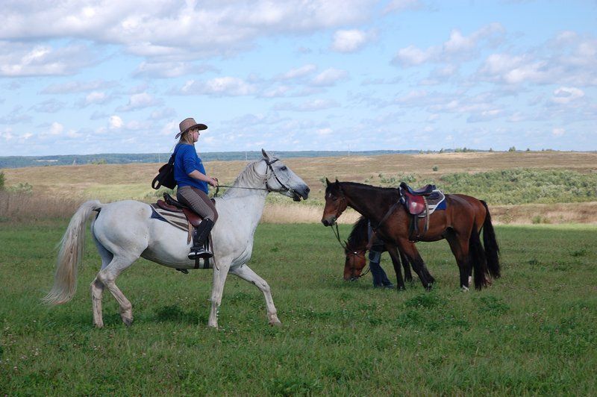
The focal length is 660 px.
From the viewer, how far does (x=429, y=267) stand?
16.9m

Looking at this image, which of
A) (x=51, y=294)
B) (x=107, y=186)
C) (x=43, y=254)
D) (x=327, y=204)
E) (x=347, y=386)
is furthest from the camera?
(x=107, y=186)

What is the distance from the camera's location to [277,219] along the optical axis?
113ft

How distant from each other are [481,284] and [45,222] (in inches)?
844

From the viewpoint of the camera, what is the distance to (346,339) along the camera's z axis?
812cm

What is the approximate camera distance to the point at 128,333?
822 centimetres

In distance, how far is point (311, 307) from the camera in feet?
33.7

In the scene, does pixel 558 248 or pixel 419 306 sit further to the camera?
pixel 558 248

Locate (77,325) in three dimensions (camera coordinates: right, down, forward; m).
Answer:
(-2.92, 1.68, 8.70)

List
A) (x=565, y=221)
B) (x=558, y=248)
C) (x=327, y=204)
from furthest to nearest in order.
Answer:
(x=565, y=221) > (x=558, y=248) > (x=327, y=204)

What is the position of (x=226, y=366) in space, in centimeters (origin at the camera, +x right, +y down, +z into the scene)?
(-75, 176, 688)

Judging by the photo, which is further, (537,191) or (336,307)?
(537,191)

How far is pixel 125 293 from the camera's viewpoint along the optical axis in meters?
11.6

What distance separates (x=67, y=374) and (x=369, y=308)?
17.0ft

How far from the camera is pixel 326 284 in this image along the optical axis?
45.6 ft

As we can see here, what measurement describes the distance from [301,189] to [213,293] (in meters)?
2.02

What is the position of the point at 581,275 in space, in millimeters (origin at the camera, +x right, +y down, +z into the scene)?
(6481, 1768, 15078)

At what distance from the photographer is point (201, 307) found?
1061 centimetres

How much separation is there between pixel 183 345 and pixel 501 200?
169 feet

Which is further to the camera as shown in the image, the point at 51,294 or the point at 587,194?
the point at 587,194

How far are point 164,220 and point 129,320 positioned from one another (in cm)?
142

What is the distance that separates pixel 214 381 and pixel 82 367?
1409mm

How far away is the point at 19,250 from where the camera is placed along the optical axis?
19016 mm
